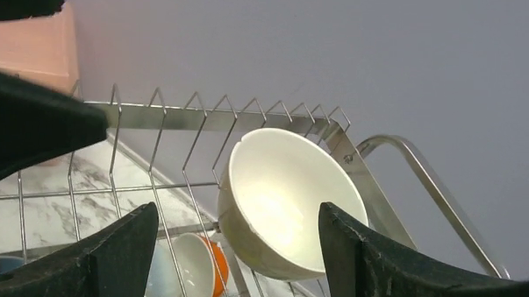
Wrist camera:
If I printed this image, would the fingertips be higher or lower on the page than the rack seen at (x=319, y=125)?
lower

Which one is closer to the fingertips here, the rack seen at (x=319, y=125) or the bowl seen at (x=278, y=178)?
bowl

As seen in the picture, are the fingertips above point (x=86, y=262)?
yes

